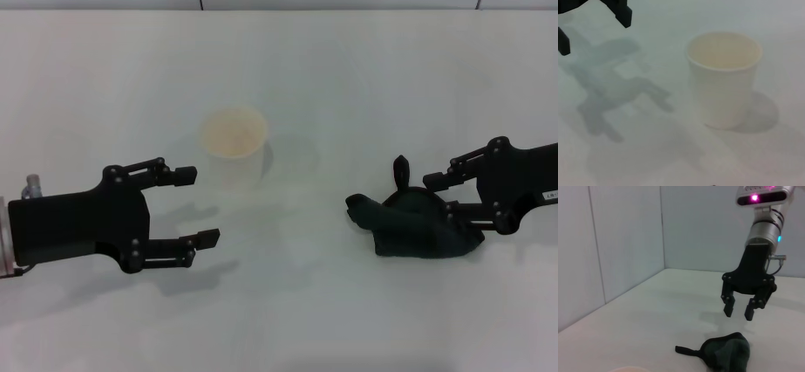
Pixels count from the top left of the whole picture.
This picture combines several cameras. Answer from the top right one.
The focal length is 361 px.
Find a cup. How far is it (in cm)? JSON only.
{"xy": [725, 78], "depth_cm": 33.6}
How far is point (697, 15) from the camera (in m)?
0.602
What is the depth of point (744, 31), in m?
0.549
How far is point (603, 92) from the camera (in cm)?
44.7
